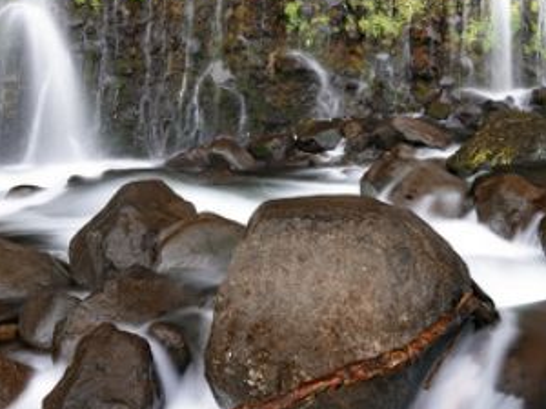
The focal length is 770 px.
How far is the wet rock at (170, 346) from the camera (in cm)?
412.3
